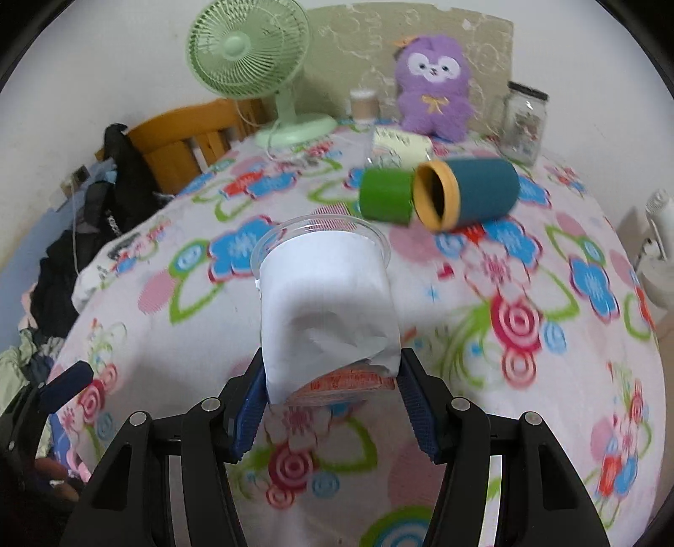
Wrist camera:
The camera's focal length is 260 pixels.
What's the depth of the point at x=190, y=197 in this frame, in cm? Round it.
Somewhere near 35 centimetres.

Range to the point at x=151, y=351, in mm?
Maybe 182 millimetres.

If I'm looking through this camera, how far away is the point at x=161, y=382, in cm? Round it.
That's 16 centimetres.

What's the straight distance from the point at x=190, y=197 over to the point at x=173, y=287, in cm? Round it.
Roughly 20 centimetres.

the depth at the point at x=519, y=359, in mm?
142 millimetres or so.

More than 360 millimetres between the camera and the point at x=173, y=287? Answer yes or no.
No

